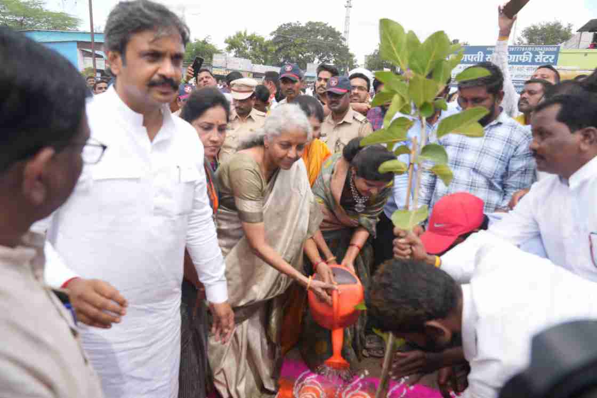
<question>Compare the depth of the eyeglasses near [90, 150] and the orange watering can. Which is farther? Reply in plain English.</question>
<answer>It would be the orange watering can.</answer>
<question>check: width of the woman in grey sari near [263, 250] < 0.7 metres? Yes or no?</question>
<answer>Yes.</answer>
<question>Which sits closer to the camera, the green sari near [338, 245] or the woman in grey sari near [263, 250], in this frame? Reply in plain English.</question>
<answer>Pretty sure it's the woman in grey sari.</answer>
